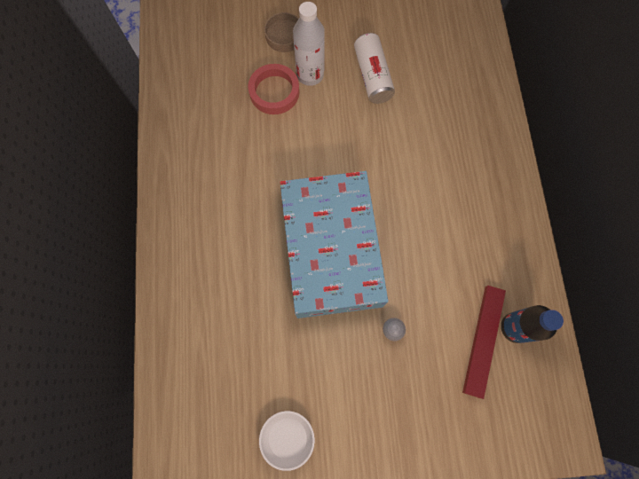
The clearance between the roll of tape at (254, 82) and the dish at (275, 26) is 45mm.
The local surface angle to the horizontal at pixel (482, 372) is 0 degrees.
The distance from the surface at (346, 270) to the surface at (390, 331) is 129mm.
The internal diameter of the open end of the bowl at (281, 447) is 84mm.
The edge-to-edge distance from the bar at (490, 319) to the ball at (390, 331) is 121mm.
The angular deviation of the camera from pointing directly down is 15 degrees.
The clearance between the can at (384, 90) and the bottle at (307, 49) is 69mm.
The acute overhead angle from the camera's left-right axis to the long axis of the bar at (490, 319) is 73 degrees.
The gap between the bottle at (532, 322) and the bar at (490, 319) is 8mm.
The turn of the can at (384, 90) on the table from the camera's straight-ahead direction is 12 degrees.
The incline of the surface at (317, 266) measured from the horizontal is 0 degrees.
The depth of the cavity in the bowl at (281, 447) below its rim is 22mm.
